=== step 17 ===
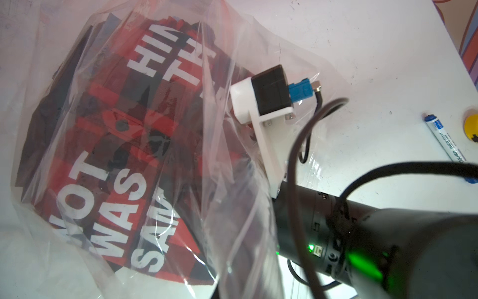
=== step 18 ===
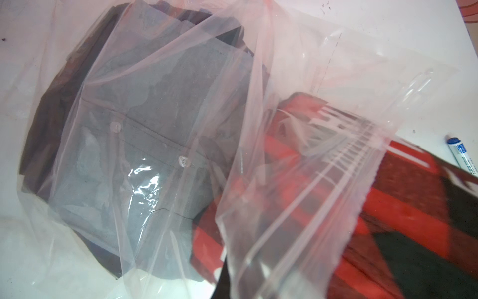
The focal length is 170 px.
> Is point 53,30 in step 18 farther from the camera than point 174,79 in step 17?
Yes
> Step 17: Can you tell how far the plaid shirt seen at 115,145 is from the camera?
18.9 cm
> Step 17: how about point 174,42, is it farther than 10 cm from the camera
Yes
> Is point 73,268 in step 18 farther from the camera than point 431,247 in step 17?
Yes
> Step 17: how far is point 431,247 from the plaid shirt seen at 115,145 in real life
24.8 cm
